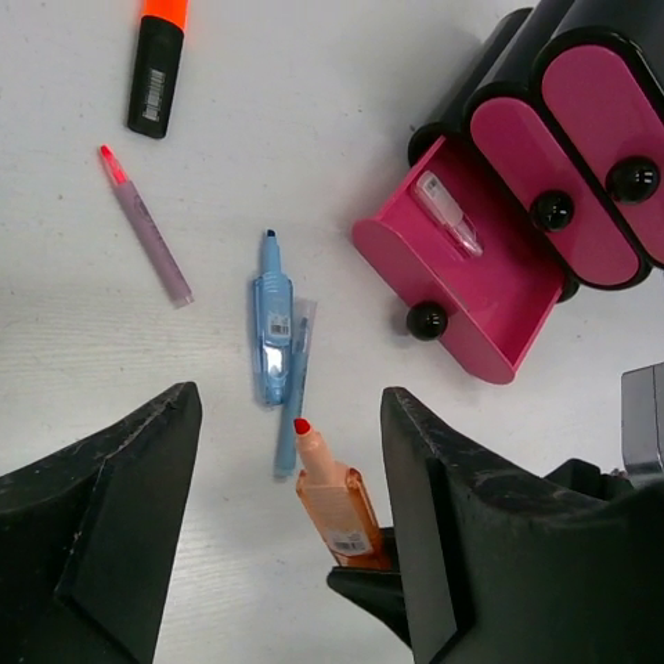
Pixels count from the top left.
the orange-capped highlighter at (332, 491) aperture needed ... 2.6 centimeters
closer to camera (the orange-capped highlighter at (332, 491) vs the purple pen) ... the orange-capped highlighter
